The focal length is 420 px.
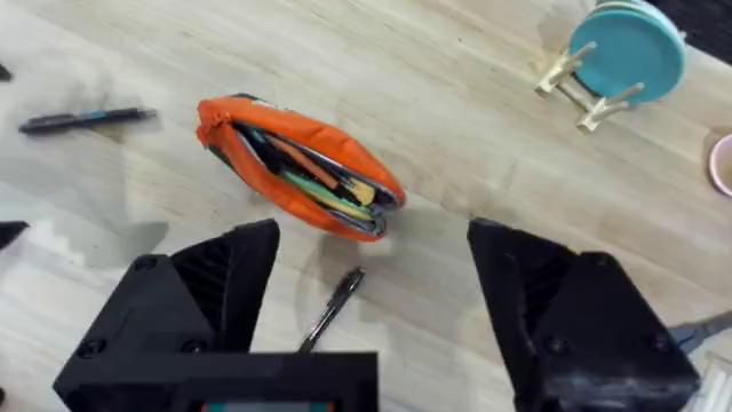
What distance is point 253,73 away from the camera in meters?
0.49

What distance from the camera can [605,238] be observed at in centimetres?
49.5

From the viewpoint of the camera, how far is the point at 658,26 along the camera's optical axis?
389mm

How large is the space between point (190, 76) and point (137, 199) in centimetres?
15.4

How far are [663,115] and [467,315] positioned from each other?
1.122 ft

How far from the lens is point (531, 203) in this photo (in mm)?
494

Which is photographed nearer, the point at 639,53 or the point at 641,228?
the point at 639,53

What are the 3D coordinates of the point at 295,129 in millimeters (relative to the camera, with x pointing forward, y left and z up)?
(395, 71, 66)

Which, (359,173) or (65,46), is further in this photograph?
(65,46)

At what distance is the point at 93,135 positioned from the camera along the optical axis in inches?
18.66

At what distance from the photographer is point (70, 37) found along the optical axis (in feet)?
1.58

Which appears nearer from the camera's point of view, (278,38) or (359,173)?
(359,173)

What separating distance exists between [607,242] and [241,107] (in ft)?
1.44

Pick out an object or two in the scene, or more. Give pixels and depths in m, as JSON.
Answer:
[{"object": "wooden rack", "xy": [563, 71], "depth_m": 0.479}]

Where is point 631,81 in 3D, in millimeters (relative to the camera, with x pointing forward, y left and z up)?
(449, -281, 127)

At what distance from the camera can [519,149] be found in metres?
0.50

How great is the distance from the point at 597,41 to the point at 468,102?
5.71 inches

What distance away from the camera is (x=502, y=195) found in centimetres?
49.3
